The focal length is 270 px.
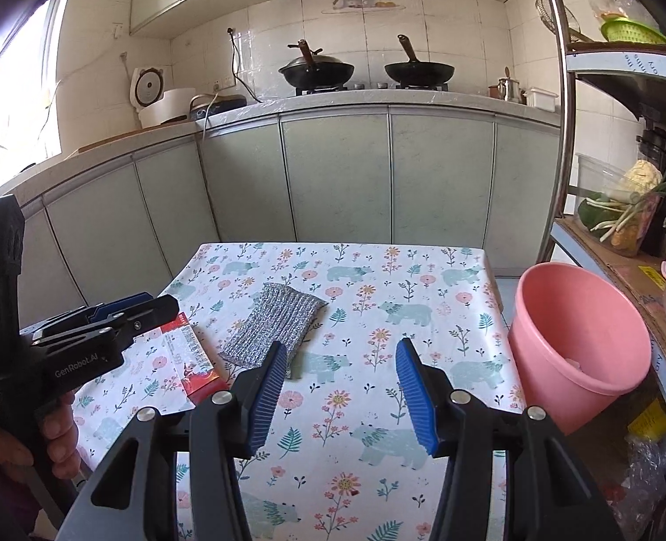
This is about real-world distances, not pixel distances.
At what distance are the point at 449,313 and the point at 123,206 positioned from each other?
2.881 feet

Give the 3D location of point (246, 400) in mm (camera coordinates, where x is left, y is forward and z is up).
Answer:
(29, 78, -42)

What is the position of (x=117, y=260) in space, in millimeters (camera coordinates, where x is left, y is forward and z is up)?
(642, 616, 33)

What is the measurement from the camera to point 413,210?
0.992 m

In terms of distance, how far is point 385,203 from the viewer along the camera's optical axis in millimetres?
996

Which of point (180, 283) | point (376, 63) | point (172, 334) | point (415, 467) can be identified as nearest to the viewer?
point (415, 467)

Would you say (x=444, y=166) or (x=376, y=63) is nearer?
(x=444, y=166)

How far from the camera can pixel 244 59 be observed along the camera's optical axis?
1.178 m

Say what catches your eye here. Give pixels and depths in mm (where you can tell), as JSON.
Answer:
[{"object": "bucket", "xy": [573, 338]}, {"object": "box", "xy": [191, 360], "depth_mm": 244}, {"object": "cloth", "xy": [274, 325], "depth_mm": 308}]

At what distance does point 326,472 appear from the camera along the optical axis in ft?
0.544

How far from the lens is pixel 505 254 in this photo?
1010mm

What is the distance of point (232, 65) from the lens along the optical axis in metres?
1.196

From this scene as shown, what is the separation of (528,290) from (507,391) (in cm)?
15.9

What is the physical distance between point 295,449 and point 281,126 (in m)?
0.991

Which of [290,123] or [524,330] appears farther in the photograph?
[290,123]

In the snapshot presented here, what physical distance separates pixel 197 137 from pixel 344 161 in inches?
24.67

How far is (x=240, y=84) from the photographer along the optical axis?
1261mm

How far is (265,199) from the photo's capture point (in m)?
1.058
